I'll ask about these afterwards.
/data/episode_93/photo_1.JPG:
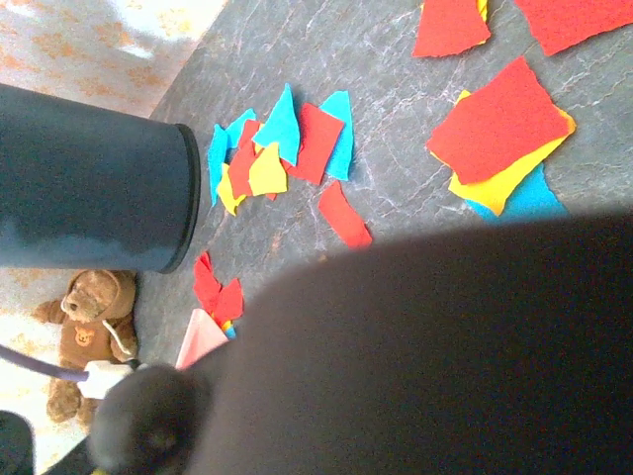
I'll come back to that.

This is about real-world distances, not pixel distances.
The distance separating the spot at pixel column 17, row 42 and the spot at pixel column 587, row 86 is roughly 69.8 cm.
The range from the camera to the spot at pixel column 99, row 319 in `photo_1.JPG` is 65.4 cm.
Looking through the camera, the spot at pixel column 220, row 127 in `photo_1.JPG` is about 47.9 cm away.
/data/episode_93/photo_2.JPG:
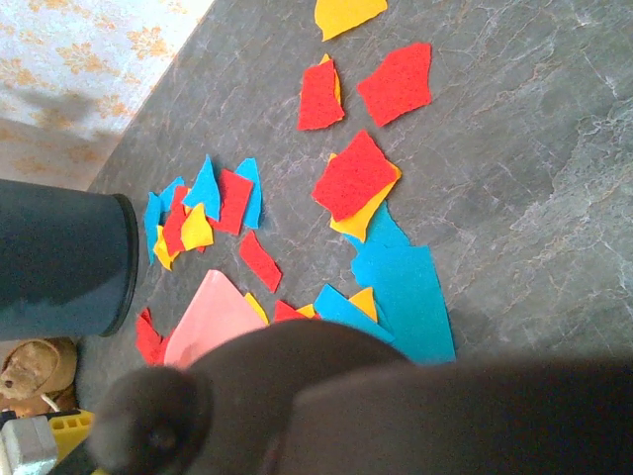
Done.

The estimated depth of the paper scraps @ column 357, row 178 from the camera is 29.3 cm.
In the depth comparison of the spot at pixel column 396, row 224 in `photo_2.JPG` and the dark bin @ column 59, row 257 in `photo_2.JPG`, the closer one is the spot at pixel column 396, row 224 in `photo_2.JPG`.
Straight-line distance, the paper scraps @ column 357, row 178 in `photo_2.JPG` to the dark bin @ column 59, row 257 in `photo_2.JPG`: 42.1 cm.
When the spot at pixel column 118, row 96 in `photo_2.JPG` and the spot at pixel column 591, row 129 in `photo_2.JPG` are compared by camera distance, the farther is the spot at pixel column 118, row 96 in `photo_2.JPG`.
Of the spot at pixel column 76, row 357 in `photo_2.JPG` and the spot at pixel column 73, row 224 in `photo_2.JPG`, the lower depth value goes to the spot at pixel column 73, row 224 in `photo_2.JPG`.
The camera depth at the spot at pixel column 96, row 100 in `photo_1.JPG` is 68.7 cm.
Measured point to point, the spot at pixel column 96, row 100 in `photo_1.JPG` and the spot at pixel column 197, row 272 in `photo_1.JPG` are 41.9 cm apart.
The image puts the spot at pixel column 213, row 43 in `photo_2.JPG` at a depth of 47.6 cm.
